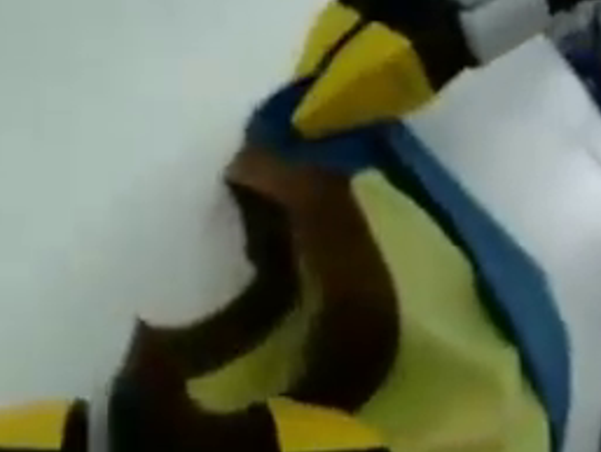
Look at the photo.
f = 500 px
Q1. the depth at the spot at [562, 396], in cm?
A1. 16.7 centimeters.

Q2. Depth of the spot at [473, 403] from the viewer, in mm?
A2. 132 millimeters.

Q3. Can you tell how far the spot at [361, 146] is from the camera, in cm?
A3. 16.4 centimeters.

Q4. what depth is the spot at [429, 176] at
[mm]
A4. 167 millimeters.

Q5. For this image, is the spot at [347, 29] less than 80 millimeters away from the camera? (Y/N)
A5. N.

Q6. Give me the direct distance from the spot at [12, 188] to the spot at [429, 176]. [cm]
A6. 13.9 centimeters.

